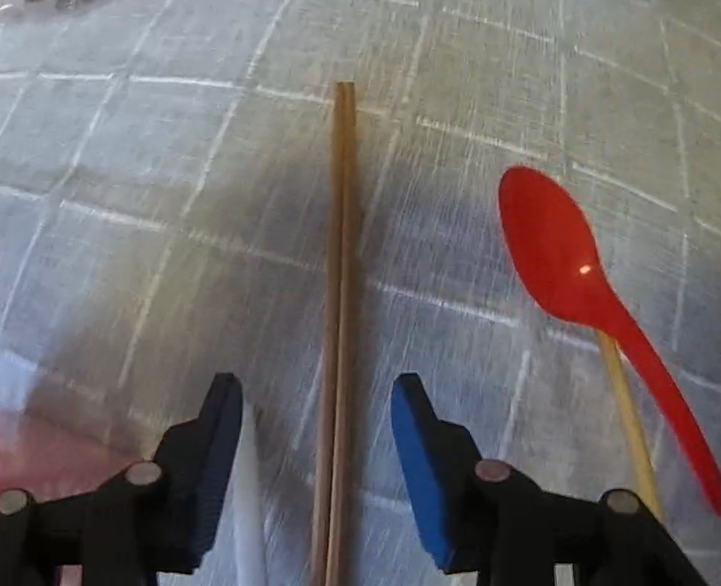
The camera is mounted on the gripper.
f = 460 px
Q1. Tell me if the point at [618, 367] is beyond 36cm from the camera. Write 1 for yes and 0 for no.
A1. 0

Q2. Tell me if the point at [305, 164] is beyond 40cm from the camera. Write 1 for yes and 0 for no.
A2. 0

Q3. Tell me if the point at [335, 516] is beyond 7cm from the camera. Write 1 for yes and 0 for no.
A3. 1

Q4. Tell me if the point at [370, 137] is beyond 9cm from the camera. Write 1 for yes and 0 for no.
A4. 1

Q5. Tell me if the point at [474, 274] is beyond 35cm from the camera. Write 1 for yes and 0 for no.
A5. 0

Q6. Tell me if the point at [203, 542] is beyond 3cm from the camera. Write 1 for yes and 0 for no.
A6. 1

